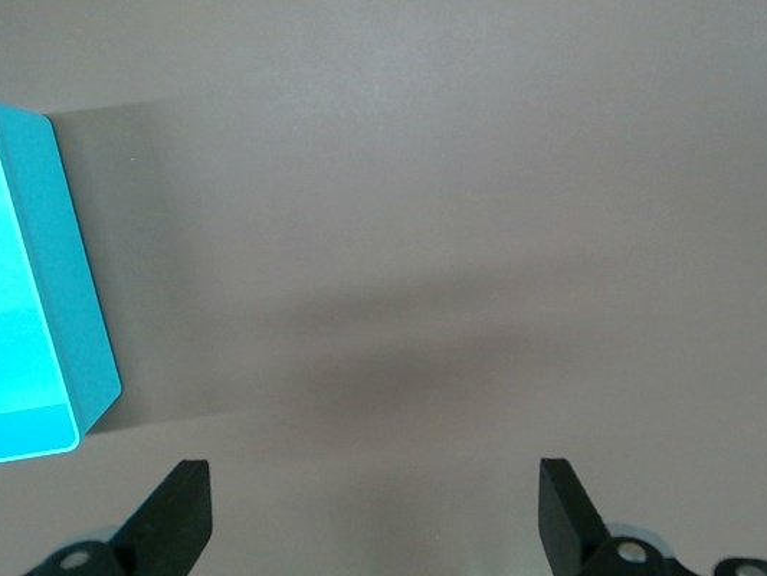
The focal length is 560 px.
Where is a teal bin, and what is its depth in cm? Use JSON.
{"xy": [30, 367], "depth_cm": 60.2}
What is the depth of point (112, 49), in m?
0.54
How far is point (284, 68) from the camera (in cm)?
55.0
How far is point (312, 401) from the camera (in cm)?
62.0
